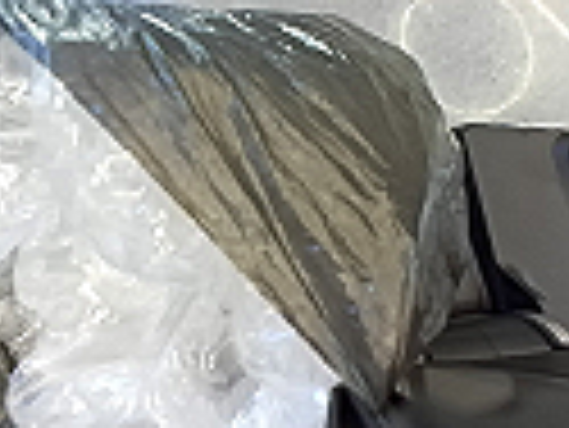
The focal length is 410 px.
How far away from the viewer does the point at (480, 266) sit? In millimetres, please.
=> approximately 512 millimetres
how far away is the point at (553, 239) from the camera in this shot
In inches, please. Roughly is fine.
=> approximately 21 inches
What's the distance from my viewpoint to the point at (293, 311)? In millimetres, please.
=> approximately 120 millimetres
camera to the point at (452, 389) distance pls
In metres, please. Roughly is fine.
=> approximately 0.18 metres
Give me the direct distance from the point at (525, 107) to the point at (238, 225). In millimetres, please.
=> approximately 978 millimetres
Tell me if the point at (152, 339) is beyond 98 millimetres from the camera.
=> yes
